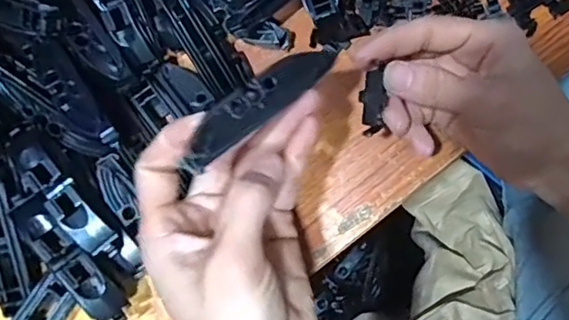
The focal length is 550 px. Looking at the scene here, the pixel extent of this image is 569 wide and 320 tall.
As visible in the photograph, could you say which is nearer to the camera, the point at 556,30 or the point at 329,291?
the point at 556,30

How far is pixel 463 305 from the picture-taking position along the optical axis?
0.517 metres

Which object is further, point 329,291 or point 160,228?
point 329,291

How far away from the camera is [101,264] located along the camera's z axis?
294 mm

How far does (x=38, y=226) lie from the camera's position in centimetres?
29.1

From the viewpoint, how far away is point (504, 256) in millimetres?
530

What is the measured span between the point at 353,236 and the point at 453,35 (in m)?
0.124

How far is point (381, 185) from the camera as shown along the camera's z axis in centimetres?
30.6

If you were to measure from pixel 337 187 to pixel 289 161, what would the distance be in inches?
2.52

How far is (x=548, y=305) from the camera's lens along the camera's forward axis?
42.9 centimetres

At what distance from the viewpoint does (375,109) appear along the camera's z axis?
0.846ft

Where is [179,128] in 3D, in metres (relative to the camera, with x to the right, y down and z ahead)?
(-0.045, -0.015, 0.255)

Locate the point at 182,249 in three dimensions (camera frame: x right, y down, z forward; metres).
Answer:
(-0.039, 0.035, 0.237)

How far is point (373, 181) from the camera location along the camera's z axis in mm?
306

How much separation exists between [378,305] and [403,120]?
1.494 feet

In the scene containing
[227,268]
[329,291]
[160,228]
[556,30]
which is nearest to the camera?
[227,268]

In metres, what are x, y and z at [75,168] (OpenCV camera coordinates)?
(-0.106, 0.003, 0.312)

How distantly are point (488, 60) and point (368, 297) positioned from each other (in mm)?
482

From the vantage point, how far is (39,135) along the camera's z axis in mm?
310

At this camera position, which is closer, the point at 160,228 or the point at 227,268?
the point at 227,268

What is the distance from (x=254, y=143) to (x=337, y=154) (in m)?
0.068

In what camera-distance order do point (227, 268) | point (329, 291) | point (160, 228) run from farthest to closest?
point (329, 291) > point (160, 228) > point (227, 268)

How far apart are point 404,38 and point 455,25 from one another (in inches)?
1.03
